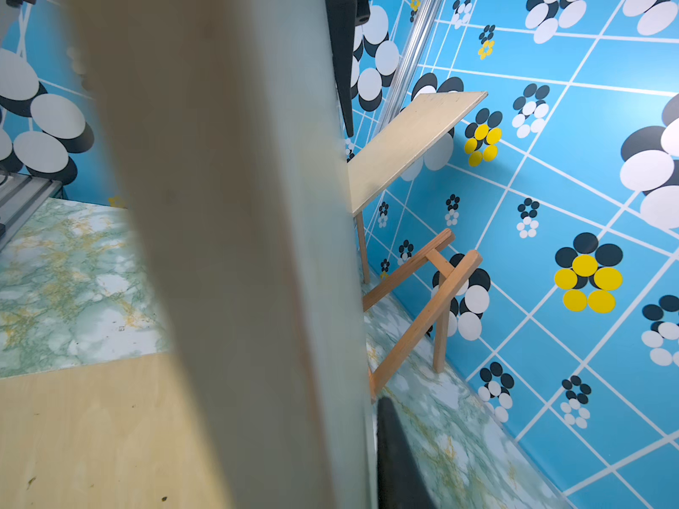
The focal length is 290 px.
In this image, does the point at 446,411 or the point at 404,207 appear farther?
the point at 404,207

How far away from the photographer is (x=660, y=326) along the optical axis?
0.364m

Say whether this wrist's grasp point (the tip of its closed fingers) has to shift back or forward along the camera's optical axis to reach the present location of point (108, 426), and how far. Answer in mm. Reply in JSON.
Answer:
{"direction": "forward", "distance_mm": 195}

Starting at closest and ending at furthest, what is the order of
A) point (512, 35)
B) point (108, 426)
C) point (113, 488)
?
point (113, 488) < point (108, 426) < point (512, 35)

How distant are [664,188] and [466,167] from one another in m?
0.310

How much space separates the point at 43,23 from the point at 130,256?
406mm

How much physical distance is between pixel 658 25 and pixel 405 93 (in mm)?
512

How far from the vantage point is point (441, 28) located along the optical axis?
70.6cm

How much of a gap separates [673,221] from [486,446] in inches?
15.97

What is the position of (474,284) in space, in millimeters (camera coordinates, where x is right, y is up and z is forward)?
(280, -57, 583)

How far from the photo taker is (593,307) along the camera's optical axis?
422 millimetres

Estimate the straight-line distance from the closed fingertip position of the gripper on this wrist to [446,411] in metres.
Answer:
0.489

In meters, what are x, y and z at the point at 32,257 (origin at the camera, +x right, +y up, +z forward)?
(-0.448, -0.003, 0.431)

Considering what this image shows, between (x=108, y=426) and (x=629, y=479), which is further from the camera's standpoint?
(x=629, y=479)

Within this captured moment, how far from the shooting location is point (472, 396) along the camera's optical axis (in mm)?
561

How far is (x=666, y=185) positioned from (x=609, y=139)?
100 mm

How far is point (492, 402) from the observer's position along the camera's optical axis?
0.534 meters

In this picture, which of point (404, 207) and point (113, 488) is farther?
point (404, 207)

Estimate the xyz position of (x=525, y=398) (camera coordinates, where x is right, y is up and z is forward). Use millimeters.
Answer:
(322, -234, 488)

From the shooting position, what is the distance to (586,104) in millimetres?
448

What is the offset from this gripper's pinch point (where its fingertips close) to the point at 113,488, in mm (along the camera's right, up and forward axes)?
(-199, -140, 161)

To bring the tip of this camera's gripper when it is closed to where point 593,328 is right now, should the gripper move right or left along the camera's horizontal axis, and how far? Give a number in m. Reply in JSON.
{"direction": "right", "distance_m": 0.381}

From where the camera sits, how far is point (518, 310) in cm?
50.8

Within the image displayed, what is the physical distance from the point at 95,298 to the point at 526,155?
73.7 cm

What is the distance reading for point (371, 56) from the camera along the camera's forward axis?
30.46 inches

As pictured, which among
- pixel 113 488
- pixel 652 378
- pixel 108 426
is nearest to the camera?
pixel 113 488

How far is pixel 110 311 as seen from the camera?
405 millimetres
